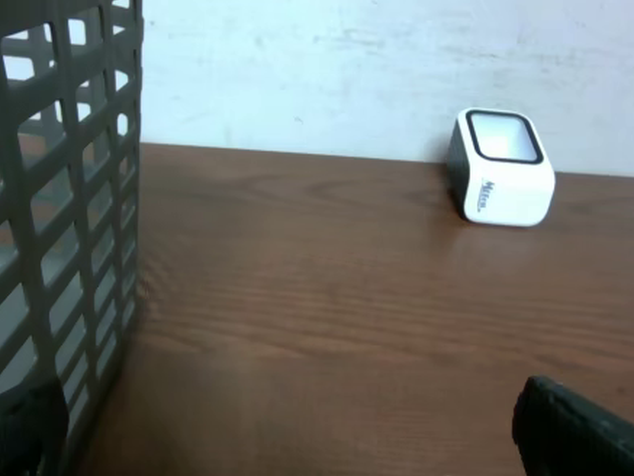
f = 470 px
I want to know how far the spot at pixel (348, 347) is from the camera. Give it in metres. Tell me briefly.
Maybe 0.333 m.
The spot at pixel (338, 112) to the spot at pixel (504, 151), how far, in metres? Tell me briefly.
Roughly 0.199 m.
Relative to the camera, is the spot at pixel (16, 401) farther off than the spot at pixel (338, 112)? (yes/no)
No.
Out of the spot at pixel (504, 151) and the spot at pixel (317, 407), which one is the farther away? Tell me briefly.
The spot at pixel (504, 151) is farther.
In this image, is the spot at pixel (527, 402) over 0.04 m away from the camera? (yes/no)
Yes.
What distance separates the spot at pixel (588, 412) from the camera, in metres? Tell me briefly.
It's 0.078 m away.
